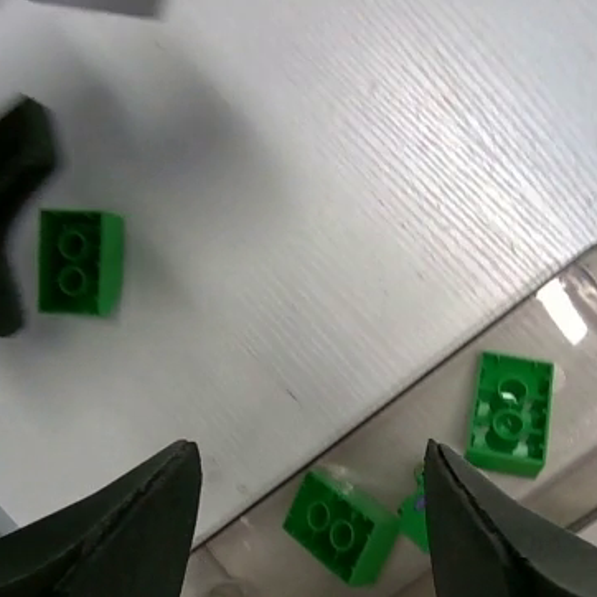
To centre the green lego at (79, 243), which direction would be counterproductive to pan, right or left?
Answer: right
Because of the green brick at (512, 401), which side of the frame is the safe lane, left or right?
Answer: left
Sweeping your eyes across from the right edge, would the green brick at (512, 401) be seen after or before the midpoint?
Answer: before
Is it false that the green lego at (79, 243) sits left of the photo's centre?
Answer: no
